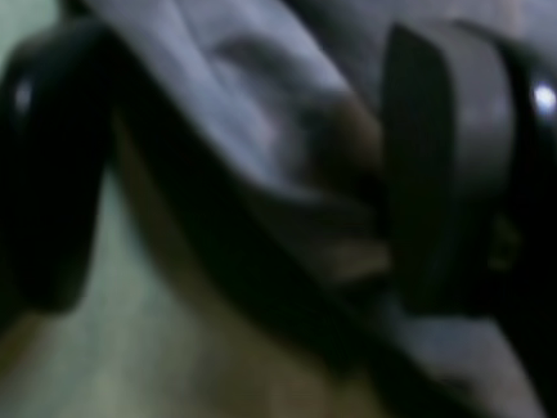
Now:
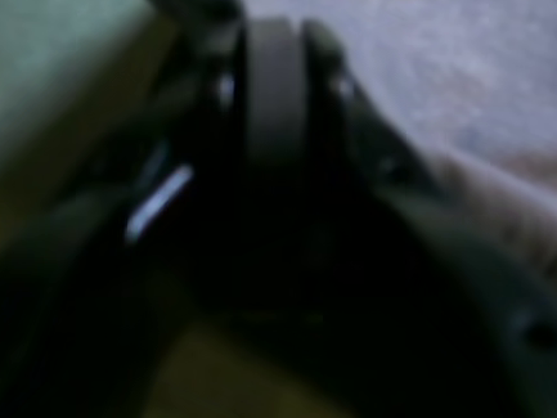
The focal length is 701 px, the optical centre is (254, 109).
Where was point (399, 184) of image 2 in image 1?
on the gripper
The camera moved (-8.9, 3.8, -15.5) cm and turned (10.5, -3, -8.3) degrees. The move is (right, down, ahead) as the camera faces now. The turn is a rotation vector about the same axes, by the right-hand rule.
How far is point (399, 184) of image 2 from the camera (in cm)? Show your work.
Match in image 1: it moves with the camera, so can't triangulate
Depth by eye ≈ 8.6 cm
